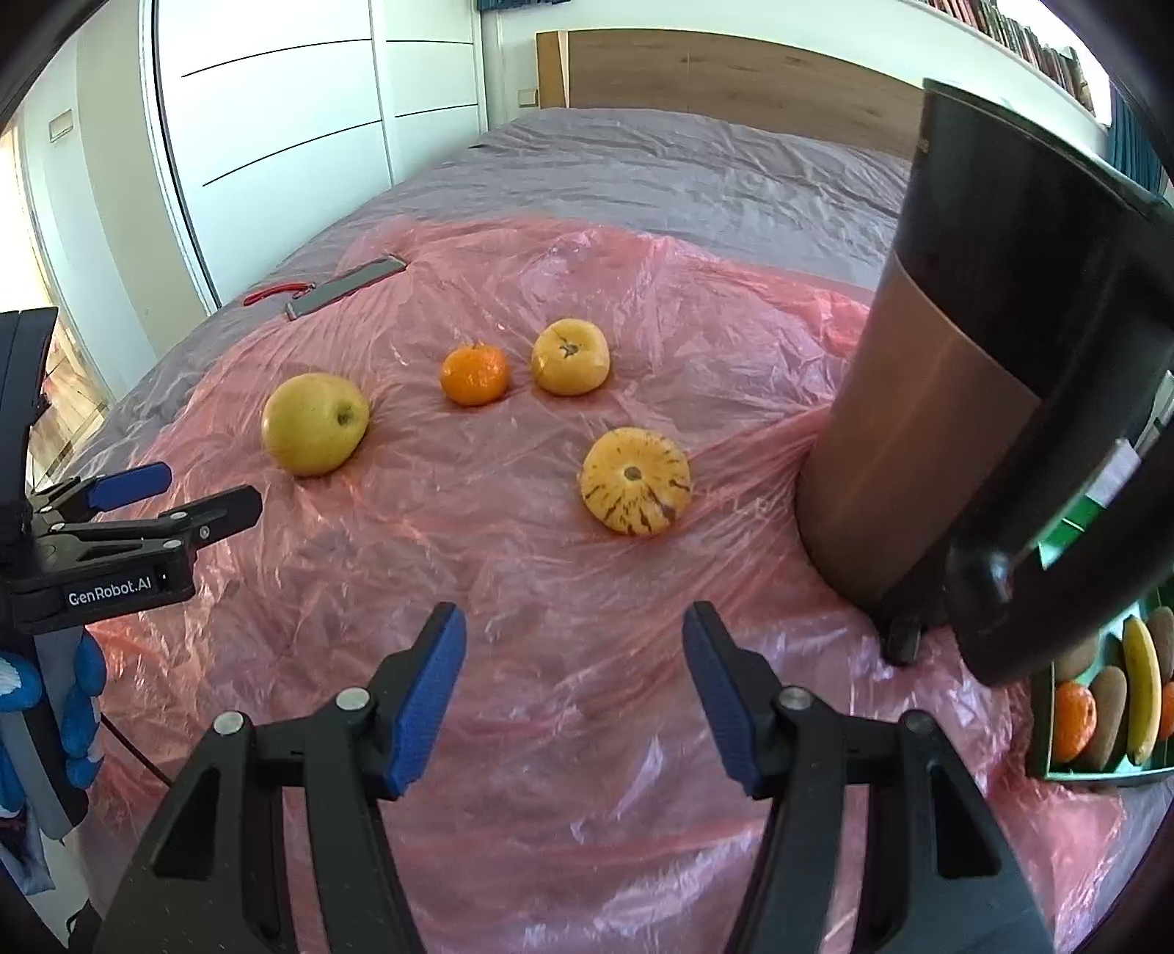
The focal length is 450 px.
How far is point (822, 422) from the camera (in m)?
0.247
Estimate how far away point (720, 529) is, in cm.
22.0
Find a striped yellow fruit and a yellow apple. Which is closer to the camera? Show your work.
Striped yellow fruit: pixel (633, 478), depth ≈ 20.9 cm
Yellow apple: pixel (315, 419), depth ≈ 24.0 cm
Comparison: 20.9 < 24.0
Closer to the camera: striped yellow fruit
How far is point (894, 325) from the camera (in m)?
0.128
